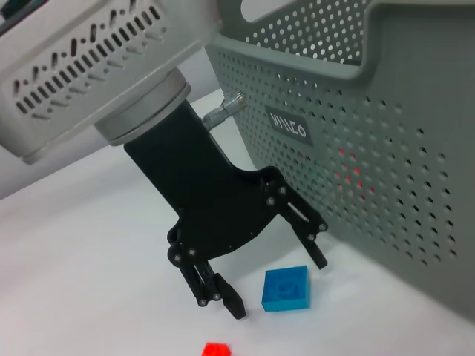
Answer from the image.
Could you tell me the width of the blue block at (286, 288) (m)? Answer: approximately 0.033 m
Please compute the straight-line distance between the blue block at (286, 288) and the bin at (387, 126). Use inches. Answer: approximately 5.8 in
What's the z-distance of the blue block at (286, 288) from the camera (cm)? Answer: approximately 31.7 cm
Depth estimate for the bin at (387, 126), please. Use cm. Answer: approximately 21.8 cm
